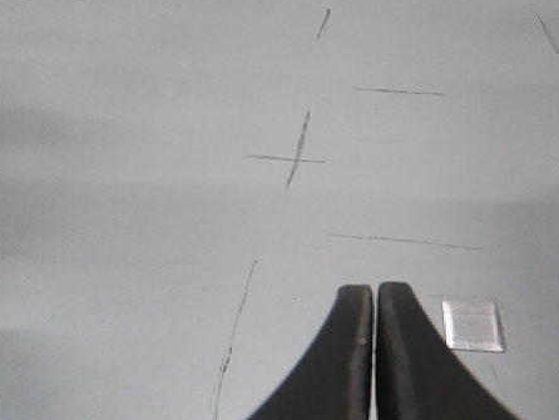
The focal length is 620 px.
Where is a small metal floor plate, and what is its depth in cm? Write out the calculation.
Location: (475, 326)
Edge pixels: (444, 325), (501, 325)
Size in pixels = 501 - 444 = 57 px
Physical size ≈ 11.5 cm
Depth = focal length * physical size / size in pixels = 620 * 11.5 / 57 = 125.1 cm
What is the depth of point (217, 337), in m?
1.181
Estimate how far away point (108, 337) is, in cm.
121.0
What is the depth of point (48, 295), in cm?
129.0
